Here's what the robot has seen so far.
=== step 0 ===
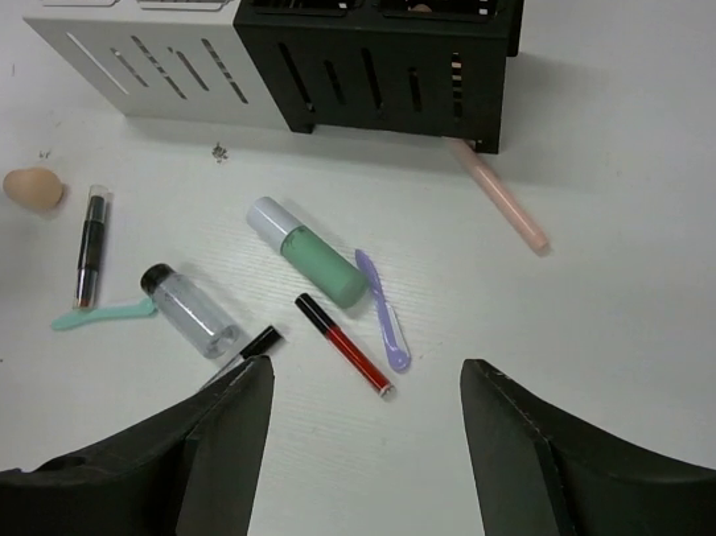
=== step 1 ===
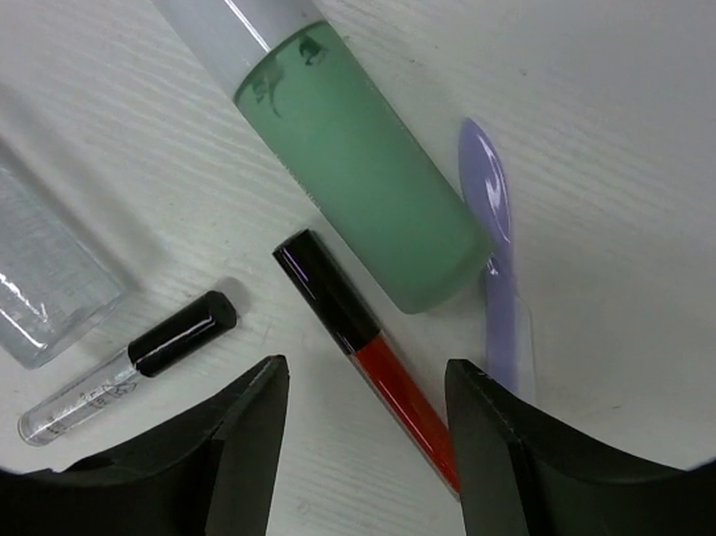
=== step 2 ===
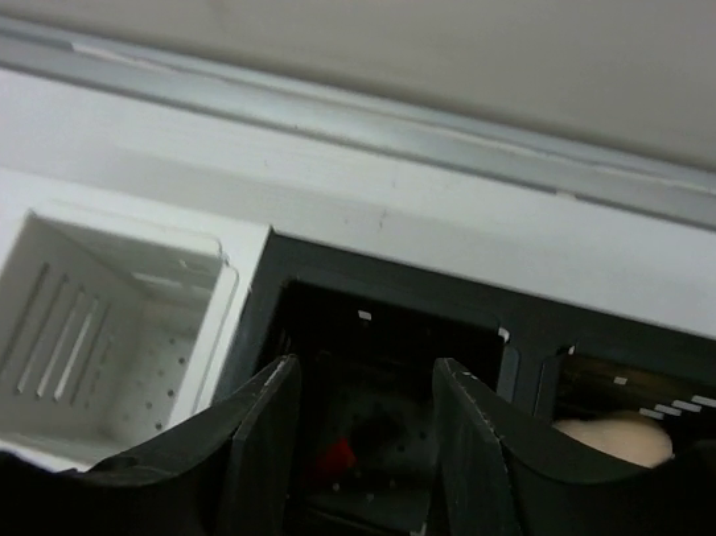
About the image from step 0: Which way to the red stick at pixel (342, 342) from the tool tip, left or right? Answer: left
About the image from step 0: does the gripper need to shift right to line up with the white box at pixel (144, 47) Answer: no
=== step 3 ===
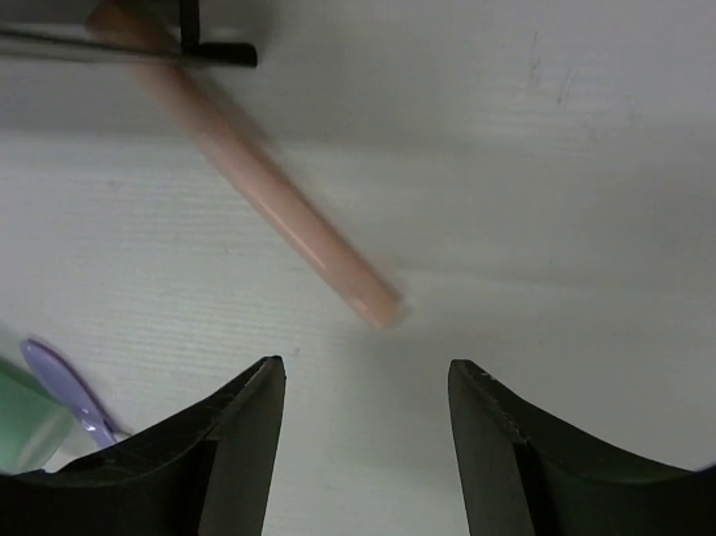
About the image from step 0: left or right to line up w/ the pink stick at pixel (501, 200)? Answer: right
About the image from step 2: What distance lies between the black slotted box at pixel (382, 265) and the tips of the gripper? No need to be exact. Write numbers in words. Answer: four centimetres
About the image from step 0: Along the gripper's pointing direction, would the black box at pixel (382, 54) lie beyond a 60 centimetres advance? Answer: no
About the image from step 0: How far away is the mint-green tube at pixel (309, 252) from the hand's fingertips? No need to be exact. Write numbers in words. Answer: twenty-six centimetres
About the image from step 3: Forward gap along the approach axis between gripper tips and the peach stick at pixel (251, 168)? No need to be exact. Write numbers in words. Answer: six centimetres
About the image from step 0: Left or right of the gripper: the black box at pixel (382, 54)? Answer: right
